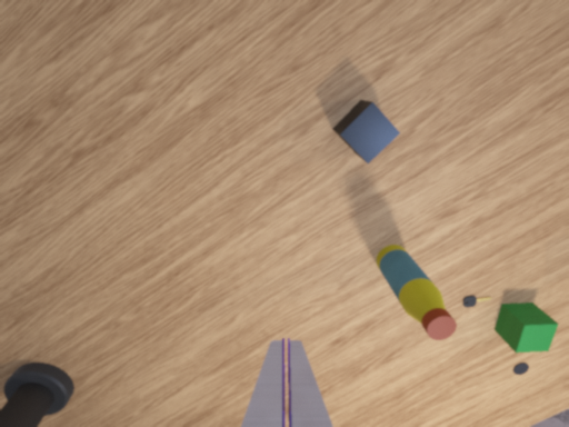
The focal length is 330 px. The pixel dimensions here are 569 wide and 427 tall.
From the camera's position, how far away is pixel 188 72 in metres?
0.365

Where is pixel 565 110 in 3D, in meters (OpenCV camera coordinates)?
(0.339, -0.124, 0.404)

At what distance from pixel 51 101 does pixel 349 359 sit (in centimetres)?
53.1

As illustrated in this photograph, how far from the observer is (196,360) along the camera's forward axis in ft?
1.685

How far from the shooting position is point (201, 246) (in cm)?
44.3

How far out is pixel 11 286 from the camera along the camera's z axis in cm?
44.9

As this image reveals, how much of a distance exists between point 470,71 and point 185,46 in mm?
320

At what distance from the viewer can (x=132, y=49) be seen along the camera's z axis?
0.354 metres

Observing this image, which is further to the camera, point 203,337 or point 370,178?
point 203,337

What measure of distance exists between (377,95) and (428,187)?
13.7 centimetres

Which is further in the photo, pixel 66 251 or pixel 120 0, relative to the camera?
pixel 66 251

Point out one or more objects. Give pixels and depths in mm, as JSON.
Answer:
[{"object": "block", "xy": [366, 130], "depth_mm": 354}, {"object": "key", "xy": [472, 300], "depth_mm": 498}, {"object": "cube", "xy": [526, 327], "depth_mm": 462}, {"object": "bottle", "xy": [416, 291], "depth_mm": 364}, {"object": "coin", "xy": [520, 368], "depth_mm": 556}]

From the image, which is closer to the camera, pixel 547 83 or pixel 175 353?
pixel 547 83

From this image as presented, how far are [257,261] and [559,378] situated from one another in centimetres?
56.5

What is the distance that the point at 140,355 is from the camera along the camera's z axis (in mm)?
504

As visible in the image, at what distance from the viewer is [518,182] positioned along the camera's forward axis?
0.435m

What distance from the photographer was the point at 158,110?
14.88 inches

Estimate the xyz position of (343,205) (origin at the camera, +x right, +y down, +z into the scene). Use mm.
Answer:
(77, -11, 433)
